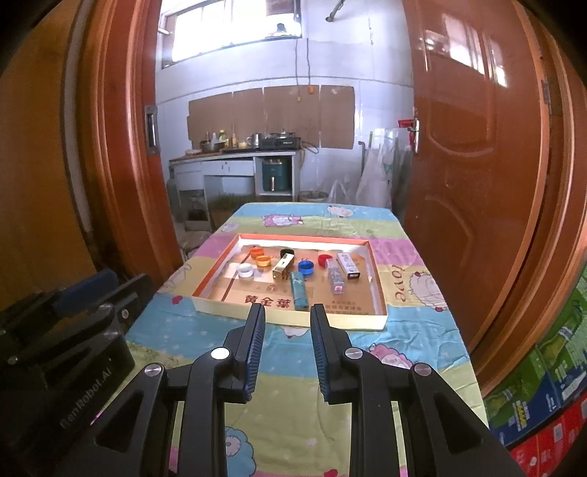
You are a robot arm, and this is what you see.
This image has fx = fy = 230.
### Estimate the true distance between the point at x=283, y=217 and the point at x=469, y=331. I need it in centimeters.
Around 70.7 cm, point to point.

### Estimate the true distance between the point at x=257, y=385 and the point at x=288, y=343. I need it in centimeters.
Around 7.7 cm, point to point.

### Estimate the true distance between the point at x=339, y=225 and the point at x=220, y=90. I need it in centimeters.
Around 223.2 cm, point to point.

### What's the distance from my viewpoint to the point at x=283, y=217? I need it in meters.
Somewhere near 0.691 m.

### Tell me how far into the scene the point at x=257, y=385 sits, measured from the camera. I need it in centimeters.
23.6 cm.

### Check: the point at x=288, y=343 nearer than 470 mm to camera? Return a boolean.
True

